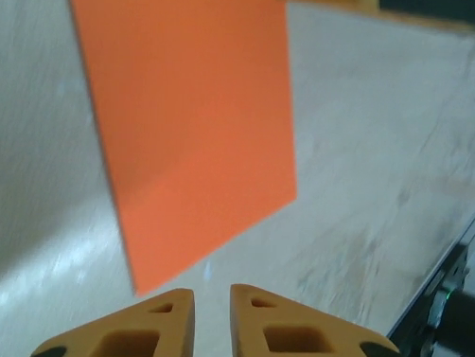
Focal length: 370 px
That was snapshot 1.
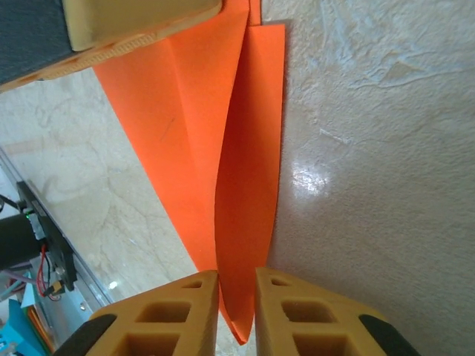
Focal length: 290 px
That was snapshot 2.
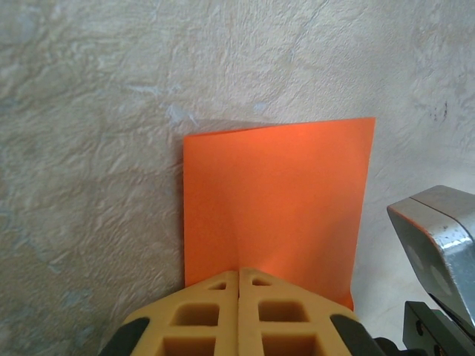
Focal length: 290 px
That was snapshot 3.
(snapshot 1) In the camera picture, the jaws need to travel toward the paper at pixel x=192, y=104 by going up.
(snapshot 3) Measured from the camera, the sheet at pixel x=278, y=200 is 9.8 cm away.
